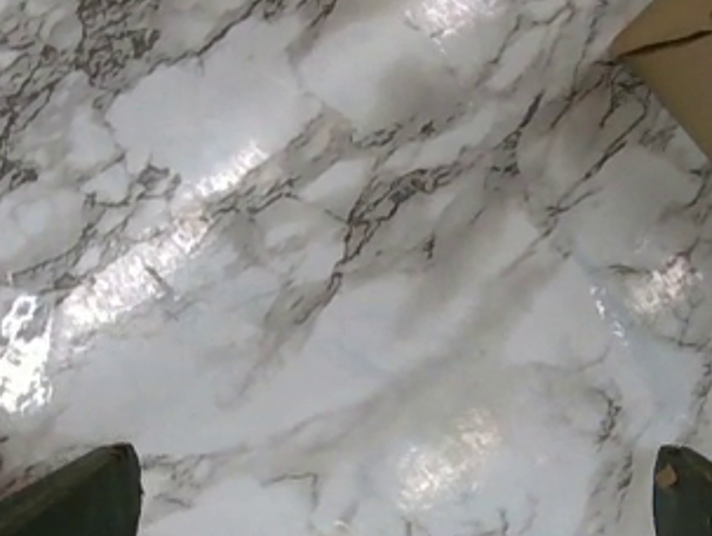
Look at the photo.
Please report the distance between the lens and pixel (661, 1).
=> 27.0 centimeters
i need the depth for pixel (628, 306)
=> 29.6 centimeters
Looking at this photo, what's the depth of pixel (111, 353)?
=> 29.4 centimeters
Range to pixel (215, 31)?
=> 28.3 centimeters
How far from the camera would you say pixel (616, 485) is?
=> 30.3 centimeters
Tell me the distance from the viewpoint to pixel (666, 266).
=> 29.5 centimeters
